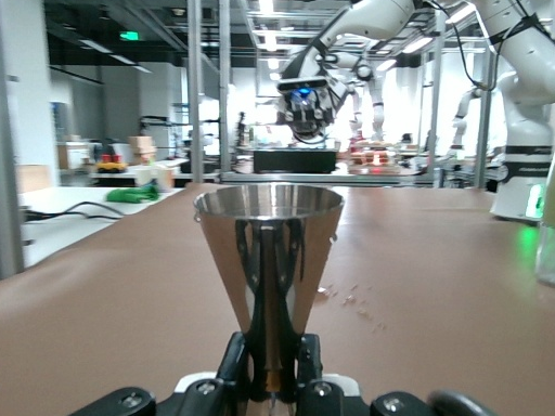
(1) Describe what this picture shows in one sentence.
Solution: A shiny metal funnel-shaped object is held by a black gripper above a brown tabletop, with white robot arms in the background.
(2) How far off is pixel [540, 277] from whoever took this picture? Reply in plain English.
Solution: Pixel [540, 277] is at a depth of 58.7cm.
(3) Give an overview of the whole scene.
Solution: A gripper at the bottom of the view holds a polished metal cone in front of a brown table with a few small bits scattered on it. Behind the table are white robot arms, metal framing and cluttered work surfaces. The setting looks like a large indoor lab or workshop with bright ceiling lights and a green sign on the left.
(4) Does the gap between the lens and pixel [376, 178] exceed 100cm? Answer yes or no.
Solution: Yes.
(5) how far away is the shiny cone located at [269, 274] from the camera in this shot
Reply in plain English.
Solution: The distance between the lens and the shiny cone located at [269, 274] is 11.8cm.
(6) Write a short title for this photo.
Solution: Metal funnel in a robot lab
